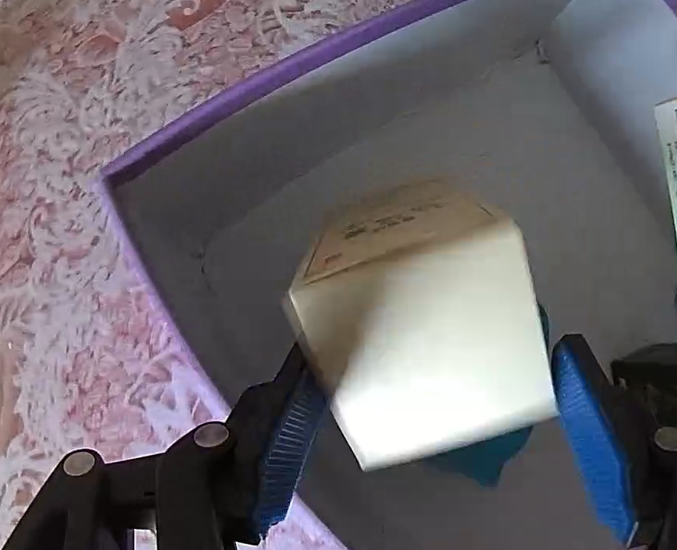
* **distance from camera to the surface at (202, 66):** 24.1 cm
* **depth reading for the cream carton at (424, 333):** 9.9 cm
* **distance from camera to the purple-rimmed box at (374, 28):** 13.0 cm
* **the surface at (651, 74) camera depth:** 19.2 cm
